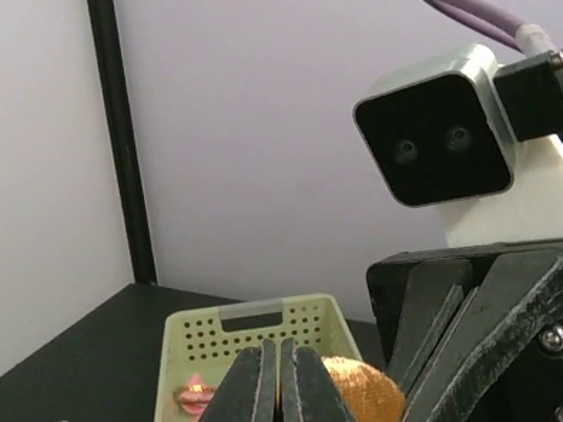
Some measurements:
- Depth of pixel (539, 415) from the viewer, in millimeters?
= 151
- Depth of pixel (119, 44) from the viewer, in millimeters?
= 881
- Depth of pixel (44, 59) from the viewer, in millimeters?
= 788
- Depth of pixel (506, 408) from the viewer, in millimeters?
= 159
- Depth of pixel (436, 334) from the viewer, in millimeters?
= 147
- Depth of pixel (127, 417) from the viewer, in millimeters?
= 657
